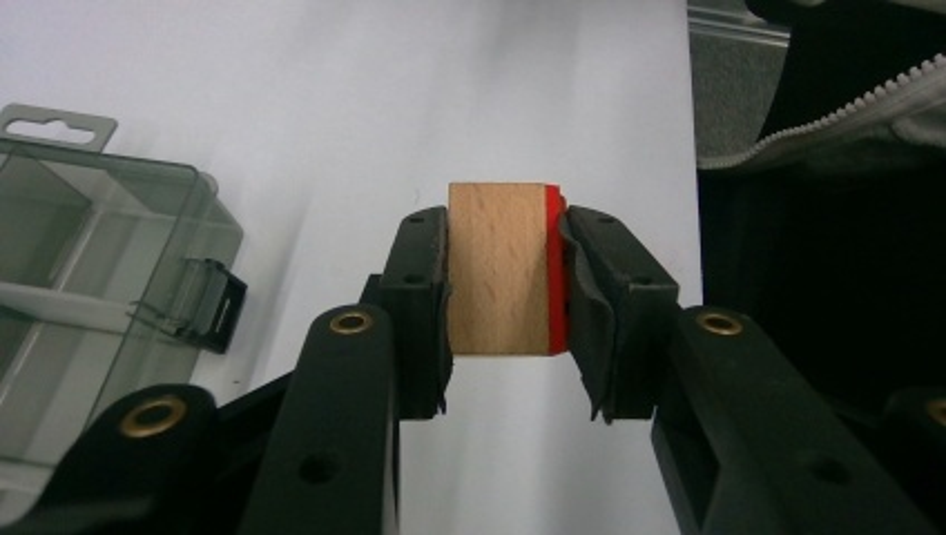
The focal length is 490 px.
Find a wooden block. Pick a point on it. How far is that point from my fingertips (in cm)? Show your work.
Where the fingertips would meet: at (516, 276), depth ≈ 11.2 cm
Wooden block: at (507, 297), depth ≈ 8.7 cm
Ahead = object depth − fingertip depth = 8.7 − 11.2 = -2.5 cm
Right of the fingertips ≈ -0.4 cm
Down from the fingertips ≈ 0.3 cm
Distance = √(ahead² + right² + down²) = √((-2.5)² + (-0.4)² + 0.3²) = 2.5 cm
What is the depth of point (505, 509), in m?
0.156
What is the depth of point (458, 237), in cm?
9.0
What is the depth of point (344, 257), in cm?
19.0
